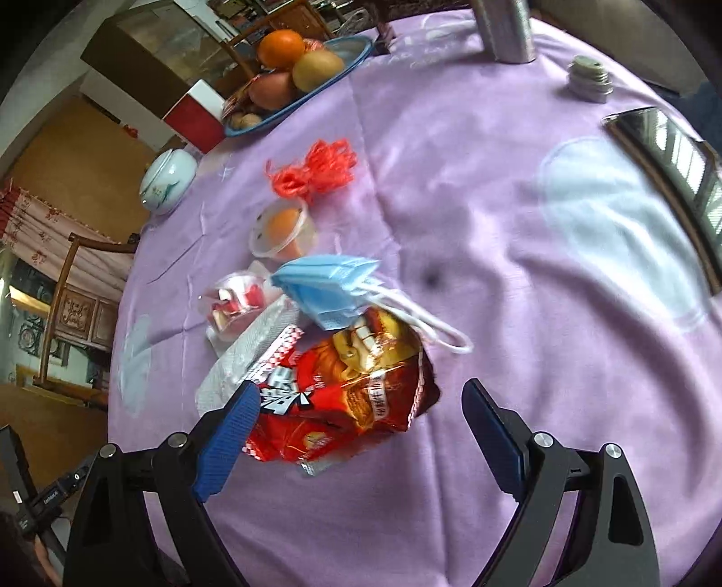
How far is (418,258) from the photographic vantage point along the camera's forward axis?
0.167 meters

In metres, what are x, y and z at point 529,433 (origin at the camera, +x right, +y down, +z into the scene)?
(0.053, 0.040, 0.070)

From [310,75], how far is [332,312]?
0.361 metres

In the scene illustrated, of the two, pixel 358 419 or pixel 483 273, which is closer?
pixel 358 419

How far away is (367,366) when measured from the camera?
12.9 cm

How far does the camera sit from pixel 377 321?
0.143 m

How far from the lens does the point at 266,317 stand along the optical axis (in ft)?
0.517

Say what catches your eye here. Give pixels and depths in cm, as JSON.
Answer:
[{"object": "red snack bag", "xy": [347, 398], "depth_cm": 11.6}, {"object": "desk", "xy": [518, 280], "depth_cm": 13.5}, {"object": "netting", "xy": [315, 174], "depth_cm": 18.8}, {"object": "face mask", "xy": [326, 284], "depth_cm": 14.1}]

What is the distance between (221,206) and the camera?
1.021ft

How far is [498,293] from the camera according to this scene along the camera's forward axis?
138mm

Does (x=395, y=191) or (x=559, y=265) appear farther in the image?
(x=395, y=191)

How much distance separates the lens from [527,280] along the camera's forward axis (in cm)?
13.3

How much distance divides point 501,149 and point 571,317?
0.133m

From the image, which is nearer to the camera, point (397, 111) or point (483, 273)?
point (483, 273)

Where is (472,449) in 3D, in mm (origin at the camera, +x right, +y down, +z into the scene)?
(55, 71, 119)

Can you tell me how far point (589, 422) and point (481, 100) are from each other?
0.269 m

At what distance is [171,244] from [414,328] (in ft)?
1.358

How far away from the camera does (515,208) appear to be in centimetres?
14.8
